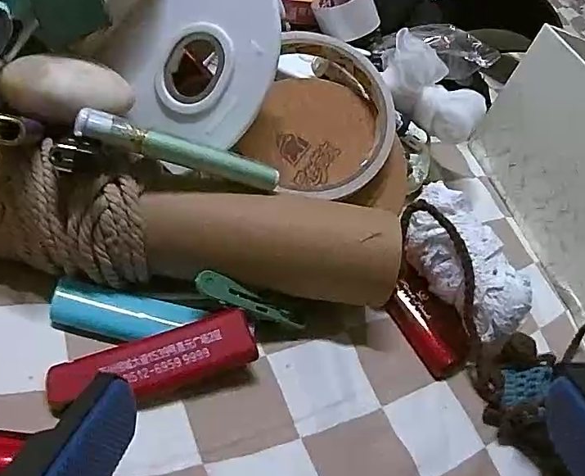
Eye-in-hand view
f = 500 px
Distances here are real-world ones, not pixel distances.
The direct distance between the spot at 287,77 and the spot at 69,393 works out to 7.5 inches.
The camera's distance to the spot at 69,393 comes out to 6.0 inches.
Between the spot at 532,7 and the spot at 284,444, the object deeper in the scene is the spot at 532,7.
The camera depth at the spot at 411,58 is 10.4 inches.
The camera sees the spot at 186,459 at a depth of 6.2 inches.
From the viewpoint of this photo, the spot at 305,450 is 6.8 inches away.
